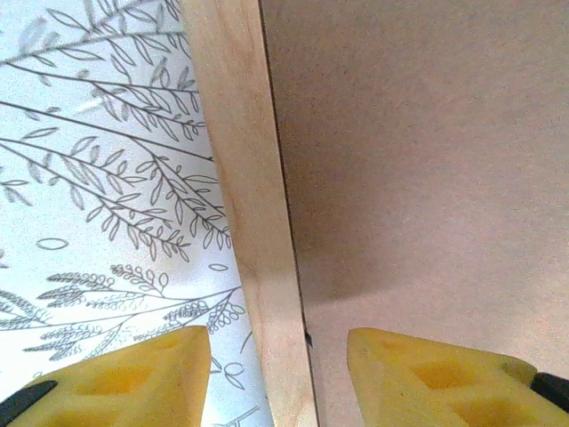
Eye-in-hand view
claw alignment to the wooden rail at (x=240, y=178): left 0.5 inches and up 1.7 inches
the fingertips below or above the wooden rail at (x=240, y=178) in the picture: below
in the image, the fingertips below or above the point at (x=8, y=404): above
